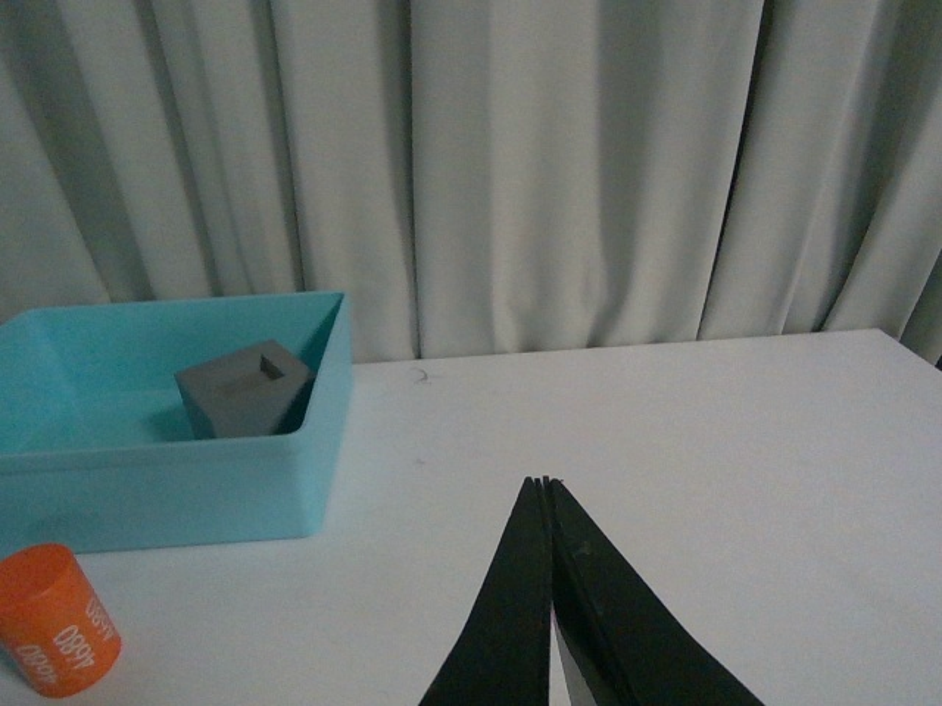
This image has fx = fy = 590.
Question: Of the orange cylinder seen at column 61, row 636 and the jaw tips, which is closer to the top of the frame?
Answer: The jaw tips.

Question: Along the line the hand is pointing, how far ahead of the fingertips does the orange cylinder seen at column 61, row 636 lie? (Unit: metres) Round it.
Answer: 0.12 m.

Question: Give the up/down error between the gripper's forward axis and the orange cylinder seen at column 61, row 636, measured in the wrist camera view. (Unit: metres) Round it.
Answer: Down by 0.22 m.

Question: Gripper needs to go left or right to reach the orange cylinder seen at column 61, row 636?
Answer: Left.

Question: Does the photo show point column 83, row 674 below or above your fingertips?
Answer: Below.

